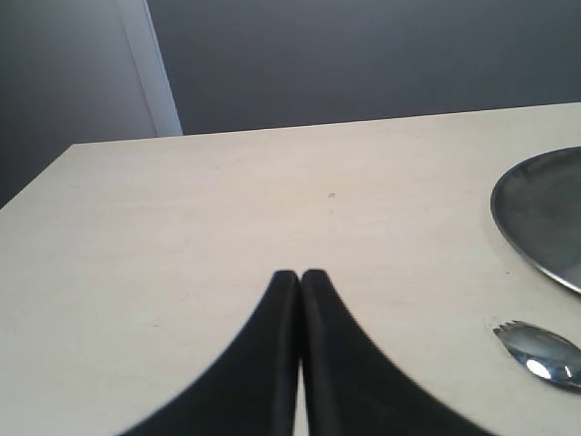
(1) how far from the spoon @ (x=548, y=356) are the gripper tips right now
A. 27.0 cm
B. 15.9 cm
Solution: A
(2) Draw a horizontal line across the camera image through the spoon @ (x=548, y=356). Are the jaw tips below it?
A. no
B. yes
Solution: A
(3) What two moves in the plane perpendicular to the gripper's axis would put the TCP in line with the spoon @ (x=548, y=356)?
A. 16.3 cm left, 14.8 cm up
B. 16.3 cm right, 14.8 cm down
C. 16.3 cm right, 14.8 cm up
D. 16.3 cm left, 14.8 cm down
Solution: B
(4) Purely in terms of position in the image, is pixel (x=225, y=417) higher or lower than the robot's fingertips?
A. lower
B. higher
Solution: A
